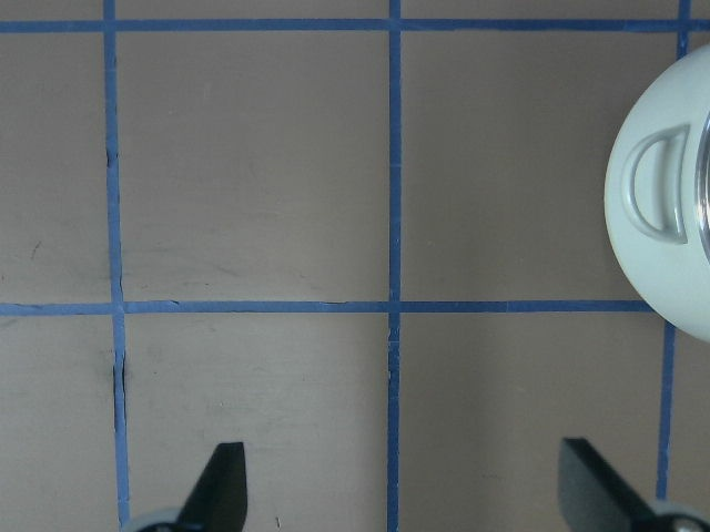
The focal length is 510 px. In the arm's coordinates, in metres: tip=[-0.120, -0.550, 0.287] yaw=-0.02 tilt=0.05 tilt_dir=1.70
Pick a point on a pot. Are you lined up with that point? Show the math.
Pot: at (657, 191)
Spot straight below the gripper: (375, 316)
Error right in the picture ≈ 0.177 m
Error up in the picture ≈ 0.096 m
Picture right, in the arm's axes = (cos(yaw), sin(yaw)) = (cos(-0.02), sin(-0.02)) = (1.000, -0.020)
Picture up, in the arm's axes = (-sin(yaw), cos(yaw)) = (0.020, 1.000)
Move = error right × picture right + error up × picture up = 0.177 × (1.000, -0.020) + 0.096 × (0.020, 1.000) = (0.179, 0.092) m
Target = tip + move = (-0.120, -0.550) + (0.179, 0.092) = (0.059, -0.458) m
Length of the move = √(0.179² + 0.092²) = 0.201 m
Lined up (within 0.02 m)? 0.201 ≥ 0.02, so no
